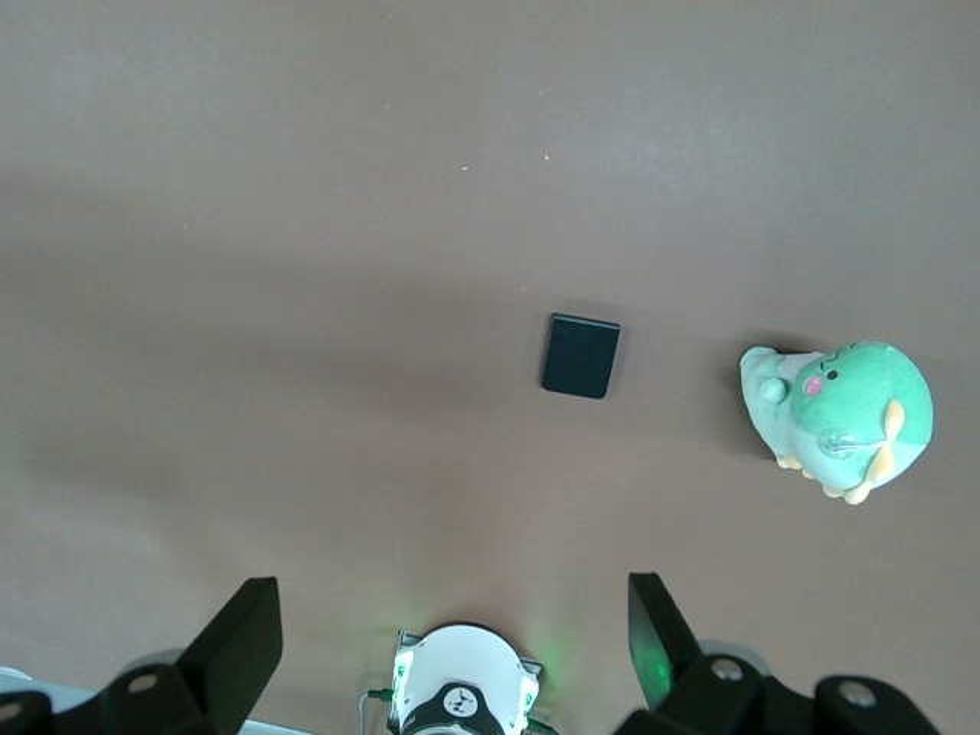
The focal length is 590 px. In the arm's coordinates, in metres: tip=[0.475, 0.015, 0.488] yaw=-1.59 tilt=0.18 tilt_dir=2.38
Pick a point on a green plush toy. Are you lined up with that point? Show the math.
Green plush toy: pixel (842, 417)
Spot straight below the gripper: (535, 311)
Gap right in the image ≈ 0.249 m
Gap up in the image ≈ -0.057 m
Image right, in the arm's axes = (cos(yaw), sin(yaw)) = (cos(-1.59), sin(-1.59)) = (-0.019, -1.000)
Image up, in the arm's axes = (-sin(yaw), cos(yaw)) = (1.000, -0.019)
Move = gap right * image right + gap up * image up = 0.249 * (-0.019, -1.000) + (-0.057) * (1.000, -0.019) = (-0.062, -0.248) m
Target = tip + move = (0.475, 0.015) + (-0.062, -0.248) = (0.413, -0.233) m
Length of the move = sqrt((-0.062)^2 + (-0.248)^2) = 0.256 m
Lined up (within 0.02 m)? 0.256 >= 0.02, so no
